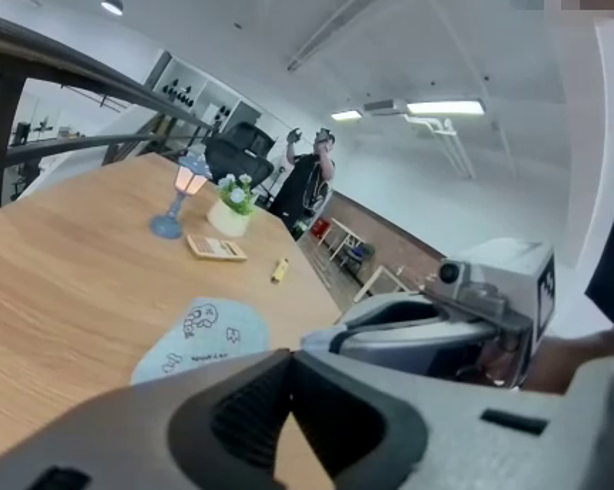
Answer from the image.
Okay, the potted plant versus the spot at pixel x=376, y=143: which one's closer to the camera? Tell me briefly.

The potted plant, it seems.

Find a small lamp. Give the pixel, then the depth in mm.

x=188, y=180, 373 millimeters

